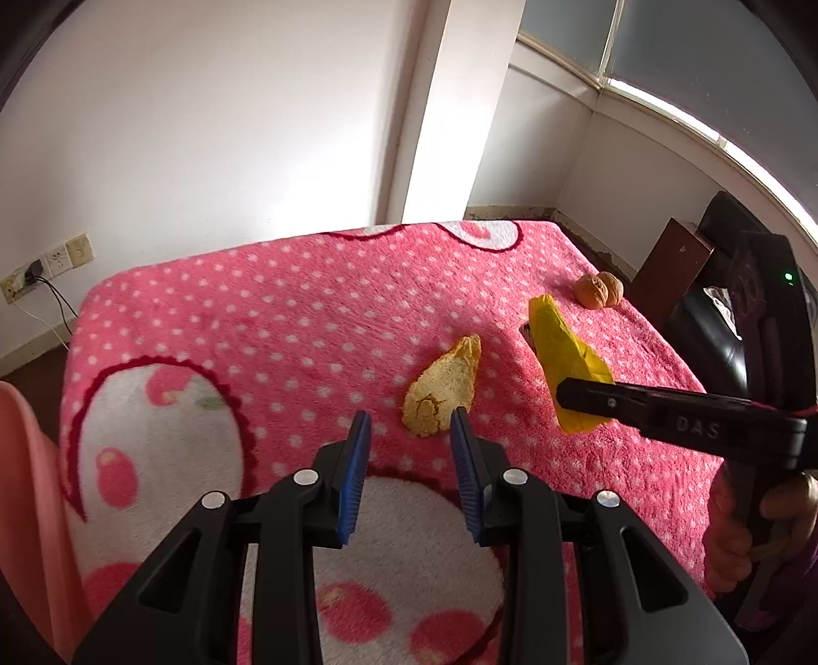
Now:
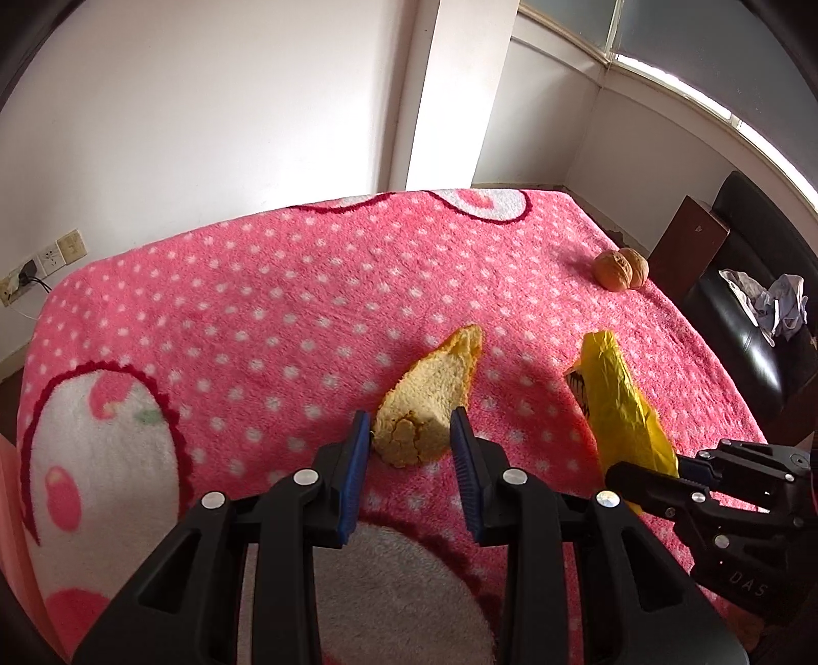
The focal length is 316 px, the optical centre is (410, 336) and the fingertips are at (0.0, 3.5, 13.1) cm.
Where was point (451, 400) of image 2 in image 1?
[461, 389]
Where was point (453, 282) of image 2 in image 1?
[458, 301]
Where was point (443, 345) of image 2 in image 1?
[452, 349]
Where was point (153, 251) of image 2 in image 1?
[200, 263]
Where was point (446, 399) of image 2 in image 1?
[456, 388]
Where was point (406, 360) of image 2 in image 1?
[425, 360]
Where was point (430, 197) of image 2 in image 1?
[437, 228]
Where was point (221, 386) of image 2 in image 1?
[278, 378]
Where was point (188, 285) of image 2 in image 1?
[237, 295]
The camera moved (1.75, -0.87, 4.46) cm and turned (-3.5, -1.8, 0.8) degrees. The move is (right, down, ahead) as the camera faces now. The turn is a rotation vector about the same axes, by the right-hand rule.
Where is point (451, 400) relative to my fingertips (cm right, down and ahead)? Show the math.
Match in image 1: (461, 389)
Lens distortion: small
Without the rotation = (461, 389) rotated by (3.5, 1.8, -0.8) degrees = (471, 369)
Disparity in y = 369 - 400 = -31 px
Pixels from centre = 369 - 336 = 33 px
Depth = (focal length * move down - pixels from centre * move ahead) / disparity = (316 * (-0.87) - 33 * 4.46) / (-31) = (-274.92 - 147.18) / (-31) = -422.1 / (-31) = 13.6 cm
Right of the camera = (x - centre x) * depth / focal length = (451 - 410) * 13.6 / 316 = 1.8 cm
Down from the camera = (y - centre y) * depth / focal length = (400 - 336) * 13.6 / 316 = 2.8 cm
Offset = (right, down, depth) - fingertips = (1.8, 2.8, 13.6) - (0.0, 3.5, 13.1) = (1.8, -0.7, 0.5) cm
Would the fingertips close on that exact spot? maybe
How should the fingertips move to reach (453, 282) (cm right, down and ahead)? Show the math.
Match in image 1: (458, 301)
Lens distortion: small
Without the rotation = (458, 301) rotated by (3.5, 1.8, -0.8) degrees = (468, 280)
Disparity in x = 468 - 453 = 15 px
Pixels from centre = 468 - 410 = 58 px
Depth = (focal length * move right - pixels from centre * move ahead) / disparity = (316 * 1.75 - 58 * 4.46) / 15 = (553 - 258.68) / 15 = 294.32 / 15 = 19.6 cm
Right of the camera ~ 2.7 cm
Down from the camera ~ -3.5 cm
Offset = (right, down, depth) - fingertips = (2.7, -3.5, 19.6) - (0.0, 3.5, 13.1) = (2.7, -7.0, 6.5) cm
Would the fingertips close on that exact spot? no
